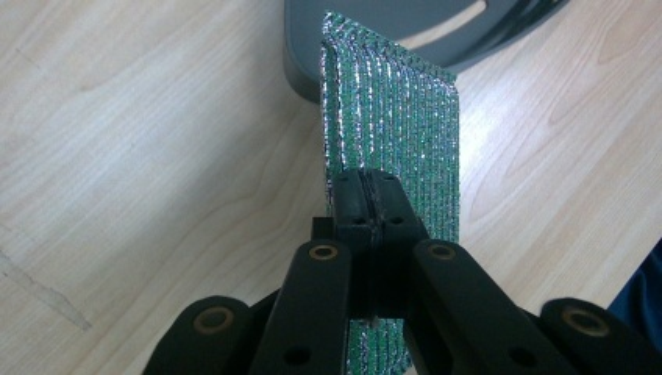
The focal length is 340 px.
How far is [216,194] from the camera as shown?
0.661 feet

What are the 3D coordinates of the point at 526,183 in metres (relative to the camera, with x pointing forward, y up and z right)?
(0.231, 0.003, 0.134)

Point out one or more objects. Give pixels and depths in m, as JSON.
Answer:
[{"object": "dark grey quarter-round corner shelf", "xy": [422, 32], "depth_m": 0.217}]

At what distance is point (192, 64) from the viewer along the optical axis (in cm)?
19.7

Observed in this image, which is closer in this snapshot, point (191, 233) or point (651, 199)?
point (191, 233)

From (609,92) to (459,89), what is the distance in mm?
115

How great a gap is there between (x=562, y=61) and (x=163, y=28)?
261mm

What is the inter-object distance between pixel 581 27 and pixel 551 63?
35 mm

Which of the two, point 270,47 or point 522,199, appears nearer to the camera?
point 270,47

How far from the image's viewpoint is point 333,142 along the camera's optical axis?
0.125m

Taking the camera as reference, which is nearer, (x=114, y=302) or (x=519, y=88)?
(x=114, y=302)

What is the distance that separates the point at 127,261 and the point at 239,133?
0.099 m

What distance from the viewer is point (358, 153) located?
129 mm

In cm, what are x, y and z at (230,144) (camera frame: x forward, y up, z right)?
(20.2, 2.6, -6.0)

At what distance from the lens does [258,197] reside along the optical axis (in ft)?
0.673

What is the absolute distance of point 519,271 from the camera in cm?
23.2

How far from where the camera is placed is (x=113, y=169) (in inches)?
7.58

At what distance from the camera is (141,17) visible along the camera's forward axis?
193 mm
